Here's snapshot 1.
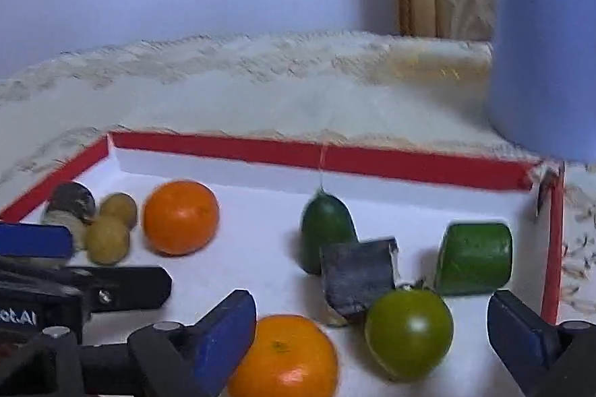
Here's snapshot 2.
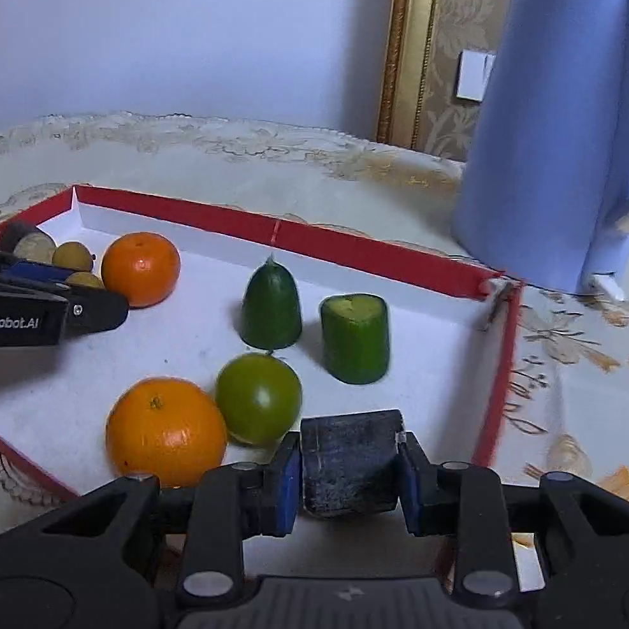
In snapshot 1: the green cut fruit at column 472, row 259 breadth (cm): 3.3
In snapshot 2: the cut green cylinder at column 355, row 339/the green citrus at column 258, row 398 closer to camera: green citrus
